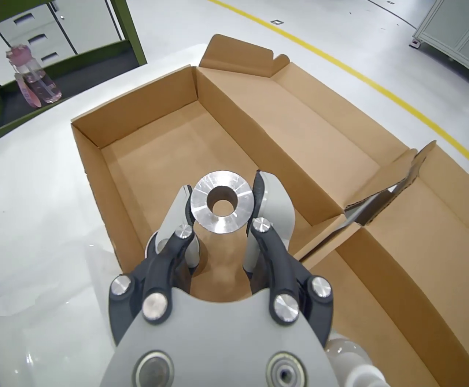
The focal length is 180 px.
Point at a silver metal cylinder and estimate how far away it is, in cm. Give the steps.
Pixel: (217, 185)
Endpoints: (190, 202), (253, 202)
Size in the image = 253 - 190 = 63 px
Real size ≈ 3.8 cm
Distance from the camera = focal length * real size / size in the image = 180 * 3.8 / 63 = 10.9 cm
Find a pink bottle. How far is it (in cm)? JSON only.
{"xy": [41, 84], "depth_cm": 61.8}
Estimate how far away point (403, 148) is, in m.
0.294
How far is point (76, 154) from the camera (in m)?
0.306
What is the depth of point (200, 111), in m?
0.330
